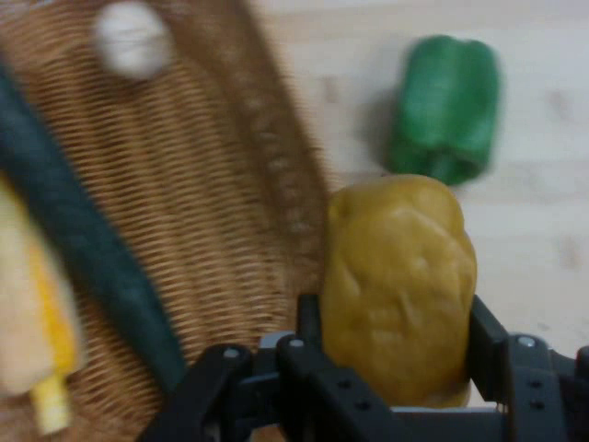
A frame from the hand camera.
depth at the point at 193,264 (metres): 0.353
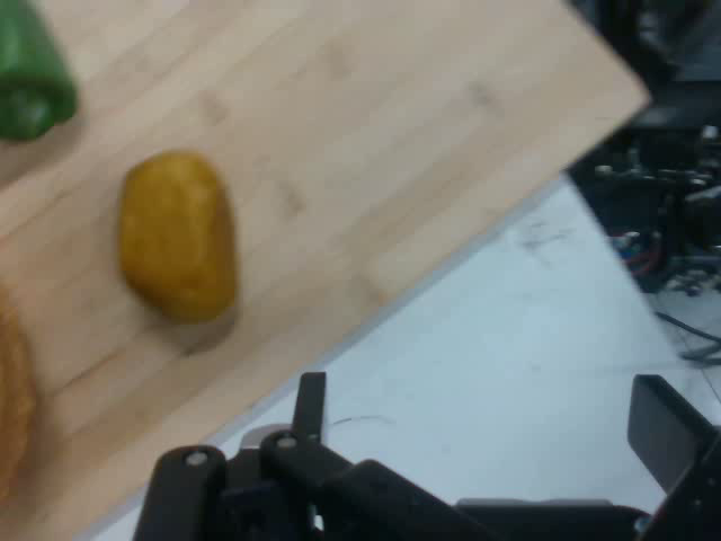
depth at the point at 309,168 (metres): 0.389
